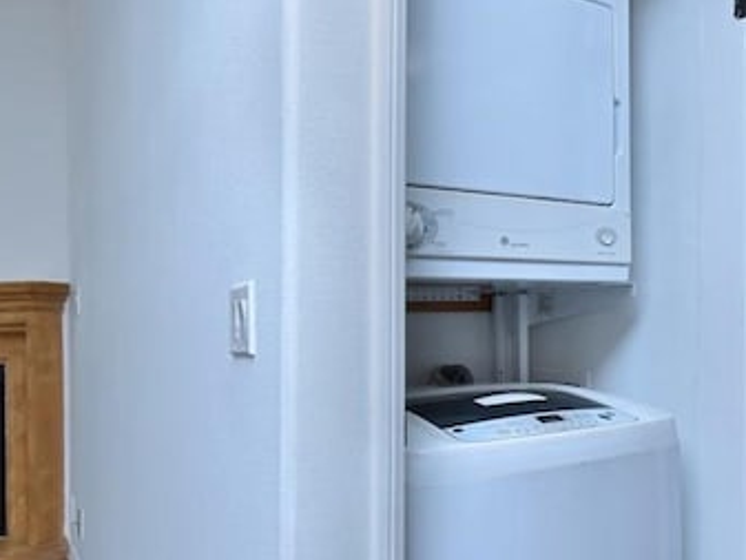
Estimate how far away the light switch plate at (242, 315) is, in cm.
122.5
